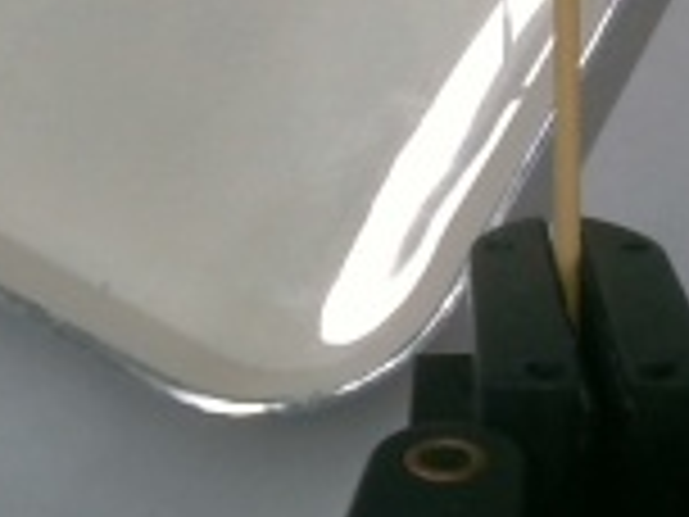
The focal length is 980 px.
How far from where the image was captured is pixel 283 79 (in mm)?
166

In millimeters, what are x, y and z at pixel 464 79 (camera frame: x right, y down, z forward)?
(20, -30, 161)

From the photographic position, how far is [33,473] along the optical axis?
0.154 m

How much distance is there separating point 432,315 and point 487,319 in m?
0.053

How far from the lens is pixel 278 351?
15.2 cm

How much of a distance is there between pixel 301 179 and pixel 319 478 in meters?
0.047

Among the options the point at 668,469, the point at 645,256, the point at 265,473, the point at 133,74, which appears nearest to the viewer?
the point at 668,469

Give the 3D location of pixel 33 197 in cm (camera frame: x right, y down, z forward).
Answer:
(-5.0, -1.0, 16.6)

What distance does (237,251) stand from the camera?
0.519ft

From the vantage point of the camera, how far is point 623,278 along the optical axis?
0.289 ft

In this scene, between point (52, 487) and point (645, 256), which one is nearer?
point (645, 256)

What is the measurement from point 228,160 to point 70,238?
0.028 meters

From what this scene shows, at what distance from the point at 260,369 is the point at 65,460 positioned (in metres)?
0.033

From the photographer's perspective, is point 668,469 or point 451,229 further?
point 451,229

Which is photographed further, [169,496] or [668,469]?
[169,496]

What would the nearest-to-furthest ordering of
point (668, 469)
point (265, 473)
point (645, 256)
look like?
point (668, 469), point (645, 256), point (265, 473)

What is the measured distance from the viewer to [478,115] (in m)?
0.159

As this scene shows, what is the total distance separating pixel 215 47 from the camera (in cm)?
16.9

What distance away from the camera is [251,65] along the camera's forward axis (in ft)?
0.549

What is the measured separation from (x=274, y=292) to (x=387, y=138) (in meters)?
0.031

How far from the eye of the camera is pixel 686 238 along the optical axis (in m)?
0.150

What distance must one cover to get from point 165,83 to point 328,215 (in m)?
0.037

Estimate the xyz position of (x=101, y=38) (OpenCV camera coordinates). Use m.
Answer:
(-0.041, -0.038, 0.173)
